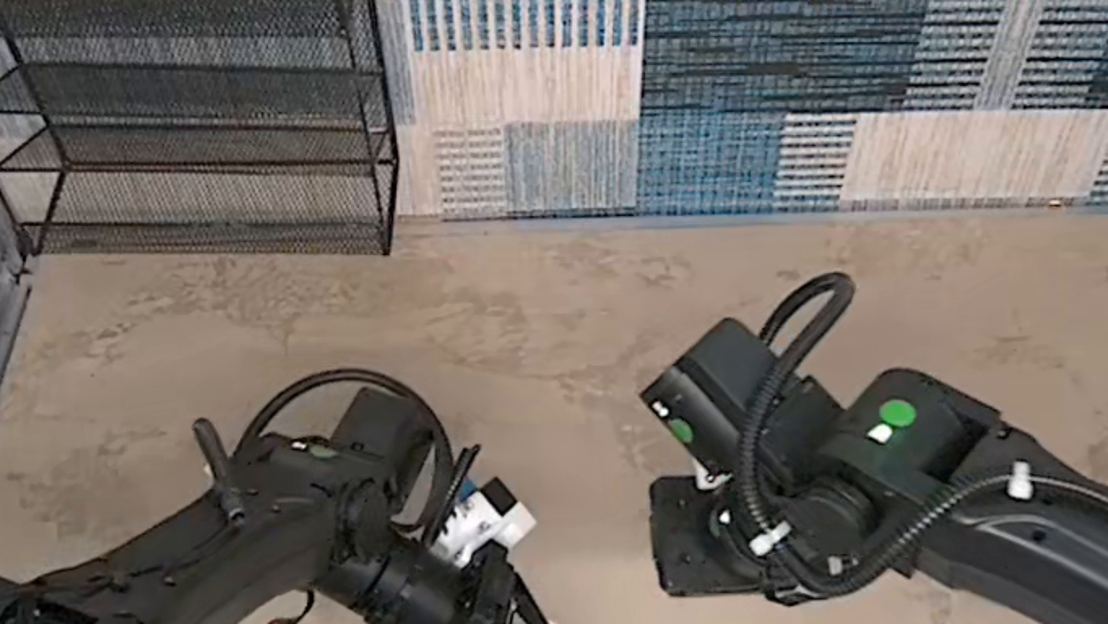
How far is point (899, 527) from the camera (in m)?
0.538
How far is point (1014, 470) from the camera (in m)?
0.522
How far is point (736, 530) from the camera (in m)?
0.656
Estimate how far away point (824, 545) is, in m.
0.559
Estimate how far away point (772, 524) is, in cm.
56.5
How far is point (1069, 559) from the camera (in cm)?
49.4
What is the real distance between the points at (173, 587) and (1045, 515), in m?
0.372
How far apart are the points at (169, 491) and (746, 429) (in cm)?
62.1
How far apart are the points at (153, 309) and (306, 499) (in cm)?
59.4
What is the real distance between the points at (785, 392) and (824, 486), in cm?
7.0
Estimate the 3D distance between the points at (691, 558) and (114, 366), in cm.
66.1
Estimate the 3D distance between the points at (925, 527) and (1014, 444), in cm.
6.4
